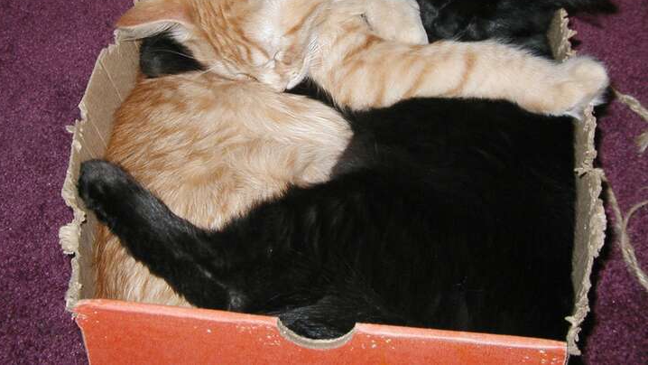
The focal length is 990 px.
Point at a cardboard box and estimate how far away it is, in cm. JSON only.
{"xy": [267, 333], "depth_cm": 53.5}
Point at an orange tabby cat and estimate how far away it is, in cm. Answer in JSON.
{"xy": [330, 20], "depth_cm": 72.2}
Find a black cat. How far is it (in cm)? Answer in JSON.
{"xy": [407, 165], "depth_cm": 64.4}
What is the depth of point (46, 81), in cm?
85.0
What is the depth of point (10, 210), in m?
0.757
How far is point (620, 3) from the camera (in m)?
0.881
